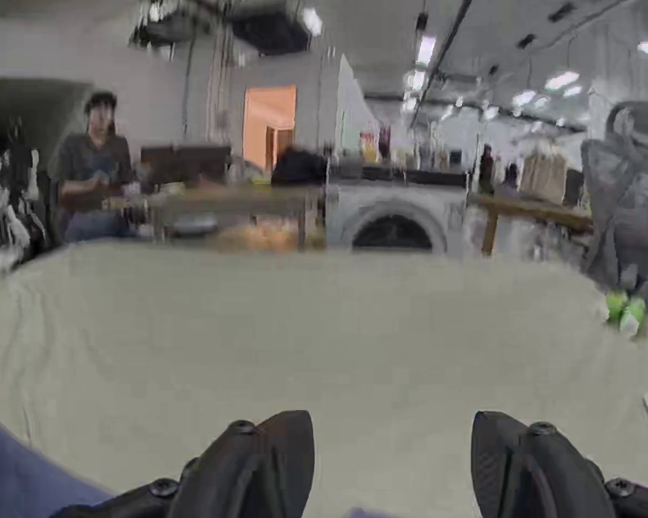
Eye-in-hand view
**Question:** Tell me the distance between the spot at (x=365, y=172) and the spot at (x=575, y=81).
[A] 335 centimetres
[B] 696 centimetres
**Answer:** B

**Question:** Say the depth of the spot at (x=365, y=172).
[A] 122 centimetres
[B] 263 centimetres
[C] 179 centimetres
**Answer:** A

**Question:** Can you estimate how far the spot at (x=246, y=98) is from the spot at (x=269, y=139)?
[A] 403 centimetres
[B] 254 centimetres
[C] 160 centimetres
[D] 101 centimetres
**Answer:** D

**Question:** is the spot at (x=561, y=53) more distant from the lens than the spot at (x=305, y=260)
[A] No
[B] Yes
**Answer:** B

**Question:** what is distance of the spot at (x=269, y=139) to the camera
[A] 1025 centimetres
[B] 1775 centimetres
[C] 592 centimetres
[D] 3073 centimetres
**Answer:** C

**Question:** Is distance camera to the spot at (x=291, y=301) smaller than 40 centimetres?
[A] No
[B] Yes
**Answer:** A

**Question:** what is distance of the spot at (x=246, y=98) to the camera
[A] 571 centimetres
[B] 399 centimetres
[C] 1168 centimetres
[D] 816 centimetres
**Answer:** A

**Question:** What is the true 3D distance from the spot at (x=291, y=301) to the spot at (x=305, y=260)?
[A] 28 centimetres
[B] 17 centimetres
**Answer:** A

